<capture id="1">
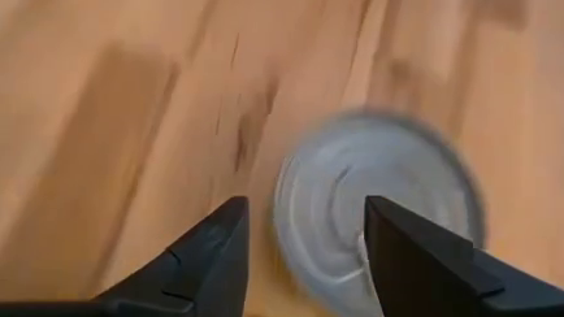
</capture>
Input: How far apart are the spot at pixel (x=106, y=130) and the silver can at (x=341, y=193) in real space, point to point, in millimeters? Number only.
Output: 108
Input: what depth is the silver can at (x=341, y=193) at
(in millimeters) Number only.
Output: 170
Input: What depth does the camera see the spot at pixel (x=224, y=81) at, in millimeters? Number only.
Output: 206
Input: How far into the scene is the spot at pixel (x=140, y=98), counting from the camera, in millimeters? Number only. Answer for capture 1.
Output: 196
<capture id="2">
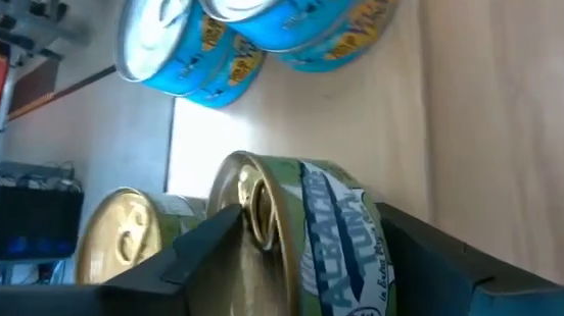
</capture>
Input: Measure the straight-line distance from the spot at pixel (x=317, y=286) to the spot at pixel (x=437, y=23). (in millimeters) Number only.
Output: 191
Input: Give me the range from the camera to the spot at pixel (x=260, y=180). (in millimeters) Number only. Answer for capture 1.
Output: 194
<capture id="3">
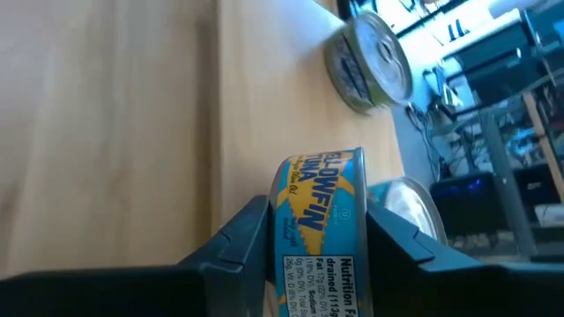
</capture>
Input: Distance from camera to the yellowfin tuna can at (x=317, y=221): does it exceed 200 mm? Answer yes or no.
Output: no
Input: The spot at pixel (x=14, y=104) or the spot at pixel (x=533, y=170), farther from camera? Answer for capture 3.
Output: spot at pixel (x=533, y=170)
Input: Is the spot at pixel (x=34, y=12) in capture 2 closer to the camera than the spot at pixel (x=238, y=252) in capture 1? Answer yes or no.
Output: no
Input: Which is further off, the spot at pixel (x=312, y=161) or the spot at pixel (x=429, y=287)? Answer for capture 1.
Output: spot at pixel (x=312, y=161)
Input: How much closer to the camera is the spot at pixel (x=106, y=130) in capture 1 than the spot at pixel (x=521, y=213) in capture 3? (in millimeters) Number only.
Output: 1965
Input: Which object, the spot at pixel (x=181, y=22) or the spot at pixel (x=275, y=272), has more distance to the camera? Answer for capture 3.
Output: spot at pixel (x=181, y=22)
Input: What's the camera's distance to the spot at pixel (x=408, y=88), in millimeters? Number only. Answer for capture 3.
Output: 254
